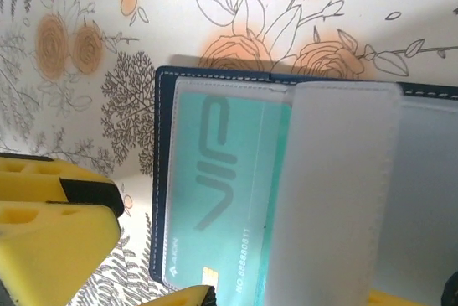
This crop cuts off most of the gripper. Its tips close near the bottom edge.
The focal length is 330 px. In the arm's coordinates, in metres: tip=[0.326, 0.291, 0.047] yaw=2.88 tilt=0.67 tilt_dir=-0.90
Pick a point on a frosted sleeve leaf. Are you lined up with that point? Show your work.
Frosted sleeve leaf: at (341, 225)
Going straight down, the gripper lands at: (319, 265)
Error right in the picture ≈ 0.025 m
Error up in the picture ≈ 0.025 m
Picture right, in the arm's axes = (cos(yaw), sin(yaw)) = (cos(2.88), sin(2.88)) = (-0.966, 0.259)
Picture up, in the arm's axes = (-sin(yaw), cos(yaw)) = (-0.259, -0.966)
Move = error right × picture right + error up × picture up = 0.025 × (-0.966, 0.259) + 0.025 × (-0.259, -0.966) = (-0.031, -0.018) m
New position = tip + move = (0.326, 0.291) + (-0.031, -0.018) = (0.295, 0.273) m
Length of the move = √((-0.031)² + (-0.018)²) = 0.036 m
Lined up (within 0.02 m)? 0.036 ≥ 0.02, so no
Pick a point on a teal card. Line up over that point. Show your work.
Teal card: at (219, 208)
Going straight down, the gripper lands at: (319, 265)
Error right in the picture ≈ -0.036 m
Error up in the picture ≈ 0.020 m
Picture right, in the arm's axes = (cos(yaw), sin(yaw)) = (cos(2.88), sin(2.88)) = (-0.966, 0.259)
Picture up, in the arm's axes = (-sin(yaw), cos(yaw)) = (-0.259, -0.966)
Move = error right × picture right + error up × picture up = -0.036 × (-0.966, 0.259) + 0.020 × (-0.259, -0.966) = (0.030, -0.029) m
New position = tip + move = (0.326, 0.291) + (0.030, -0.029) = (0.356, 0.262) m
Length of the move = √(0.030² + (-0.029)²) = 0.042 m
Already lined up (within 0.02 m)? 0.042 ≥ 0.02, so no
